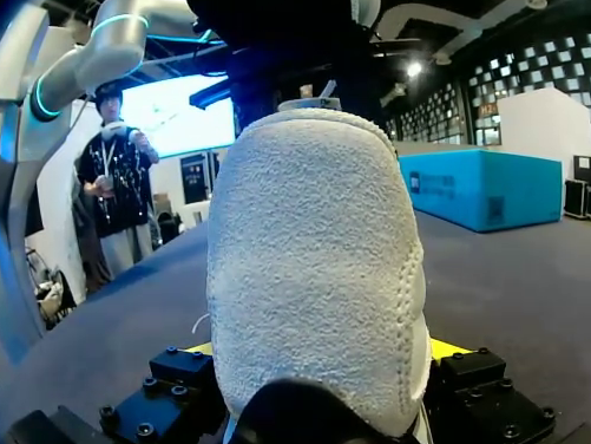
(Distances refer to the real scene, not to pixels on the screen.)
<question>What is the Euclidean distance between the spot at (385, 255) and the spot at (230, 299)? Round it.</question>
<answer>4 centimeters</answer>
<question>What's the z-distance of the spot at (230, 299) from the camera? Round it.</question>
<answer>6 centimeters</answer>
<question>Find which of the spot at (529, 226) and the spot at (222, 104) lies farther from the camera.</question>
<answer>the spot at (222, 104)</answer>
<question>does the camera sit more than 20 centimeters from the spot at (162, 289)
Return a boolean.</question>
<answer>true</answer>
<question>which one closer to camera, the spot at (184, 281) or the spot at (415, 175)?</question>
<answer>the spot at (184, 281)</answer>
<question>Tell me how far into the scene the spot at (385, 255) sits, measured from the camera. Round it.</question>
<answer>6 centimeters</answer>
